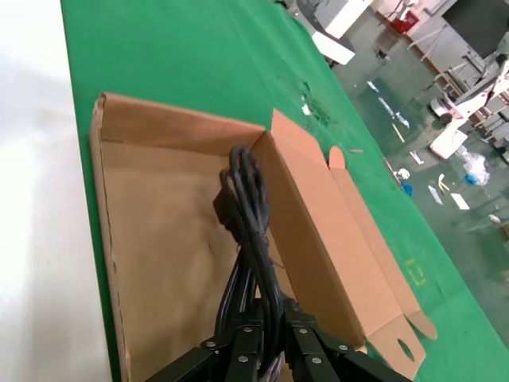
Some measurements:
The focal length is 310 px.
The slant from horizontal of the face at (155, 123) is 87°.
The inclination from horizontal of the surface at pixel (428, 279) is 0°.
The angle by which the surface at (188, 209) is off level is 1°.
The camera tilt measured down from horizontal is 39°.
